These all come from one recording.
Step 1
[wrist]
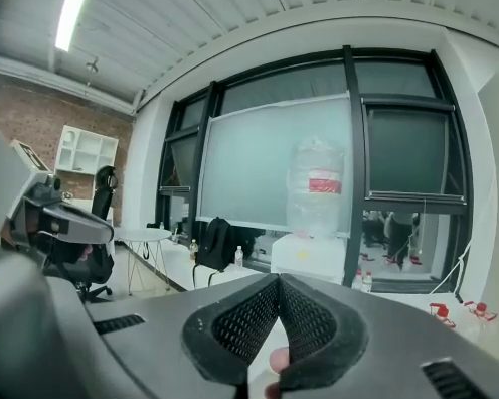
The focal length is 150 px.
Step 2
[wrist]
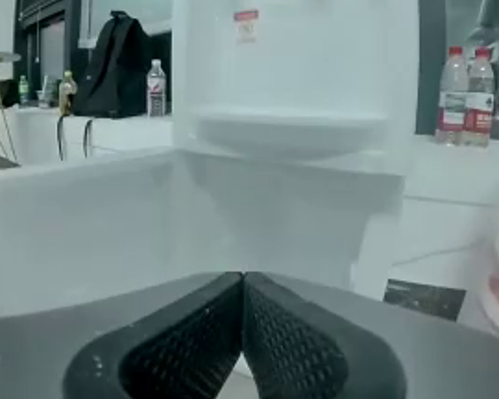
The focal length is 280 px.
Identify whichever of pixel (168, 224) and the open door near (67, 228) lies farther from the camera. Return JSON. {"value": "pixel (168, 224)"}
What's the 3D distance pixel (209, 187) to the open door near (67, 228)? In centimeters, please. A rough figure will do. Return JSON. {"value_cm": 20}
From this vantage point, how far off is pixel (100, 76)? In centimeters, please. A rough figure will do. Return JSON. {"value_cm": 100}
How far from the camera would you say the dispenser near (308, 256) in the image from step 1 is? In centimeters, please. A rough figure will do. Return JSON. {"value_cm": 54}
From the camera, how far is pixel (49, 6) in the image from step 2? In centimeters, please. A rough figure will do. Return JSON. {"value_cm": 130}
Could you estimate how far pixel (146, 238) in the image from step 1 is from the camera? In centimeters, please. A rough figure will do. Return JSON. {"value_cm": 117}
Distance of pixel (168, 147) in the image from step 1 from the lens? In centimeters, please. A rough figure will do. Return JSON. {"value_cm": 235}
